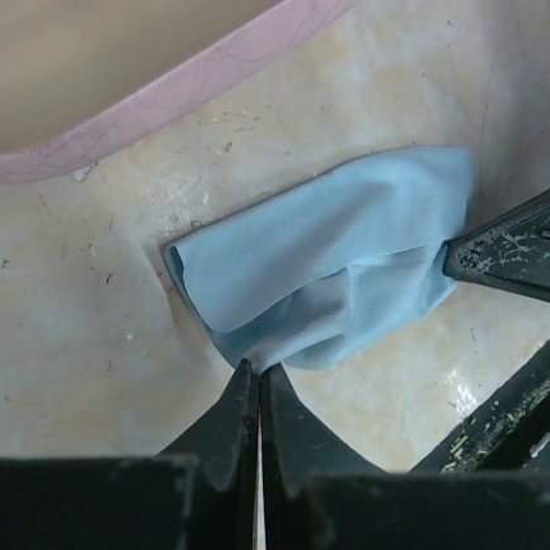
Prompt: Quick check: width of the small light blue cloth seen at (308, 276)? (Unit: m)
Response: 0.062 meters

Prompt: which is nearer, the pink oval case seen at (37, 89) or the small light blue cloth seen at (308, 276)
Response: the pink oval case

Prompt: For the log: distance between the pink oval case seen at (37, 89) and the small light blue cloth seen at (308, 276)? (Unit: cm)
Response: 9.8 centimeters

